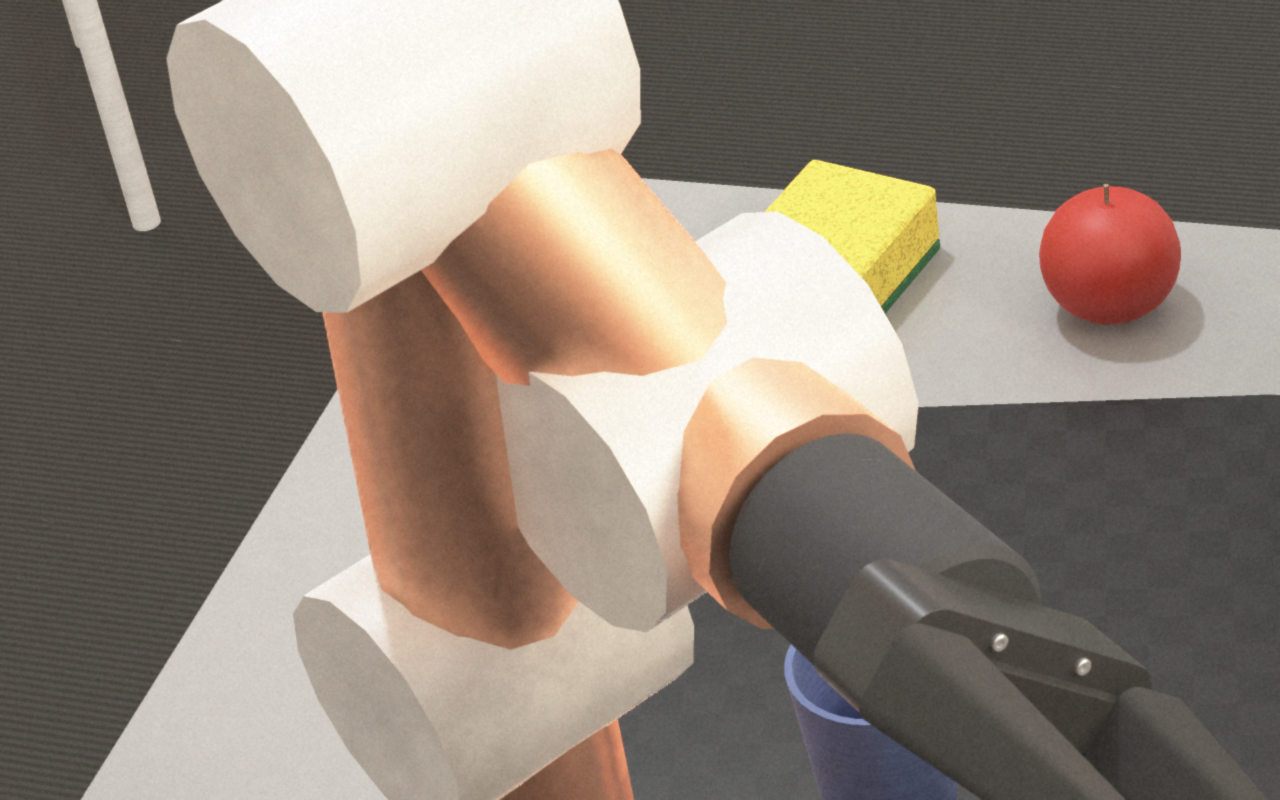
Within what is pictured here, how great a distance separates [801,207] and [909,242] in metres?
0.06

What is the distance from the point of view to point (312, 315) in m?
2.90

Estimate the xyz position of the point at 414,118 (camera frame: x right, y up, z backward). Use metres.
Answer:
(-0.062, 0.078, -0.850)

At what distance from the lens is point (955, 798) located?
1193 mm

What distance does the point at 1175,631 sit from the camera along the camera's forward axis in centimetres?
129.5

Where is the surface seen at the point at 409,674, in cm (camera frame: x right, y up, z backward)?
(-7.5, -8.9, -99.9)

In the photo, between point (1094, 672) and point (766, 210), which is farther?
point (766, 210)

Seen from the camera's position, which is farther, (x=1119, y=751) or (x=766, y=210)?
(x=766, y=210)

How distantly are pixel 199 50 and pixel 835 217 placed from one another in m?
0.67

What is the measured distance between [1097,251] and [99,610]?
1384 millimetres

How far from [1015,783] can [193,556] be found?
1948 millimetres

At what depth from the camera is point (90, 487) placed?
8.993 ft

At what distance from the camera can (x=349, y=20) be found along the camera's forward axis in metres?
0.85

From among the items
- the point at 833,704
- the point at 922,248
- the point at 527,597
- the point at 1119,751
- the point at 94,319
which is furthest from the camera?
the point at 94,319

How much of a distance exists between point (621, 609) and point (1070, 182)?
2006 millimetres

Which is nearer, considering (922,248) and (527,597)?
(527,597)

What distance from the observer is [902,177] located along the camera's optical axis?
2.94 m

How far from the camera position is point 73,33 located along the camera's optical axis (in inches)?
131.30

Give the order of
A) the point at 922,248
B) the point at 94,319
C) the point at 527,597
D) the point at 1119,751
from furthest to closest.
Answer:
the point at 94,319, the point at 922,248, the point at 527,597, the point at 1119,751

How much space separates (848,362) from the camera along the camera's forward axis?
93.3cm

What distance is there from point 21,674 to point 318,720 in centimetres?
129.1

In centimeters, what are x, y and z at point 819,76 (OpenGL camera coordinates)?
(18.1, 32.6, -309.5)

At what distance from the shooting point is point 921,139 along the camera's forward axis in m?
2.98
